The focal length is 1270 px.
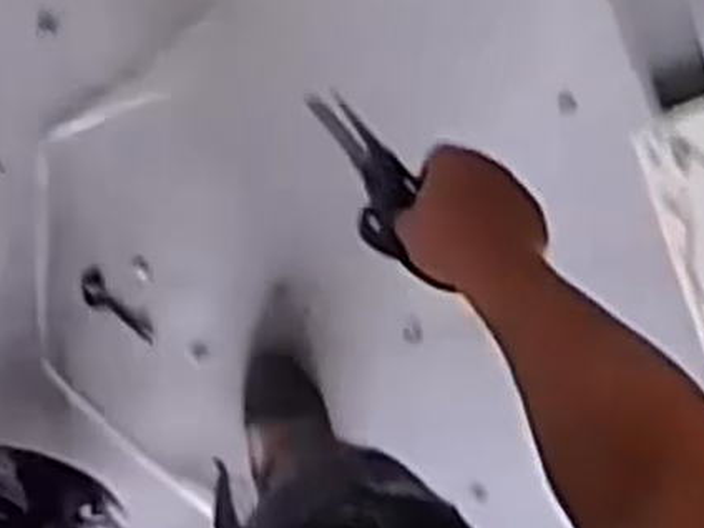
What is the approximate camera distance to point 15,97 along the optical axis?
154.6 centimetres

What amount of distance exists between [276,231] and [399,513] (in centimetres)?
85.3

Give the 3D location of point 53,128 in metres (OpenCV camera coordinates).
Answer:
(-0.350, -0.158, 1.484)

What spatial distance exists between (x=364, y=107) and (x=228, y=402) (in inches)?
15.62

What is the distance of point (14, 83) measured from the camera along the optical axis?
5.071 feet

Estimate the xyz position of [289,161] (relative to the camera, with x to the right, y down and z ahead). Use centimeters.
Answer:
(-7.5, -12.1, 152.4)

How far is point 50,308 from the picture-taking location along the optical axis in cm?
146.0

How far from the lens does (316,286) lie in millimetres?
1527

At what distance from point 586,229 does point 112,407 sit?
62.4 cm

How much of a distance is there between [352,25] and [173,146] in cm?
26.4

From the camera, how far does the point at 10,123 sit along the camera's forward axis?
154.6cm

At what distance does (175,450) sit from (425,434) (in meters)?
0.29

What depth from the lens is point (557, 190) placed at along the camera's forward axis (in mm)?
1604

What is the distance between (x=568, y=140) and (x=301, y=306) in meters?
0.39

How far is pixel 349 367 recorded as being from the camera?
1521 mm

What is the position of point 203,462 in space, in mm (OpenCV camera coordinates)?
(-174, 232, 1470)

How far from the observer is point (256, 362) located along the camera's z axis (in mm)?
1476

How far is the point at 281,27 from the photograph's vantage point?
152.9cm
